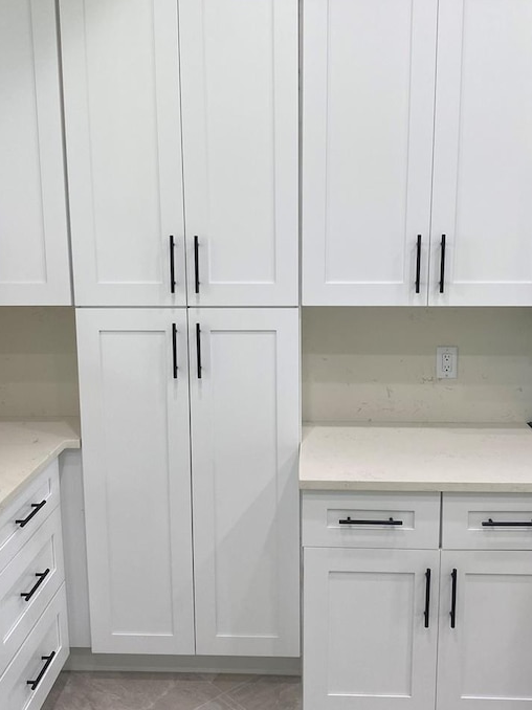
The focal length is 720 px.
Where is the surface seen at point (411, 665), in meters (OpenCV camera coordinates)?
(0.44, 0.94, 2.22)

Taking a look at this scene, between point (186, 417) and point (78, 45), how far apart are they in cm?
119

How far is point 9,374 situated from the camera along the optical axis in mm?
2737

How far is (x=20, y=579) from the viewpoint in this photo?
7.04 feet

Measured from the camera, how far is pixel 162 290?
2.28 metres

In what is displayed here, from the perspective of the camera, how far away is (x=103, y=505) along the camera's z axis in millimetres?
2444

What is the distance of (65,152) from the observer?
2.23m

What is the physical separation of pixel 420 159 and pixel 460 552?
1.18 metres

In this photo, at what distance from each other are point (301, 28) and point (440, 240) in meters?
0.76

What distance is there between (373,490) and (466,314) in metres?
0.81

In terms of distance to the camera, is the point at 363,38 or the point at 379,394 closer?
the point at 363,38

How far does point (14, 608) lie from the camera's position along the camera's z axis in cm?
209

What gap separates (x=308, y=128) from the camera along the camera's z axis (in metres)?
2.16

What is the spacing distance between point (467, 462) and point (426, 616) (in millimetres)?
473

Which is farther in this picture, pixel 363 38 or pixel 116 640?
pixel 116 640

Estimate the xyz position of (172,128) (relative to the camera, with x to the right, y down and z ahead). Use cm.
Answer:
(-28, -69, 218)

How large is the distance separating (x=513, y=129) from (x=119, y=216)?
122 centimetres

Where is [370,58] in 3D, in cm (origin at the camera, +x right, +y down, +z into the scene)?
(31, -88, 211)

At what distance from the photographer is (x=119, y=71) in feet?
7.09

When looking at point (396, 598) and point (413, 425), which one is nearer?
point (396, 598)

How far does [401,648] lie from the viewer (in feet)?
7.28
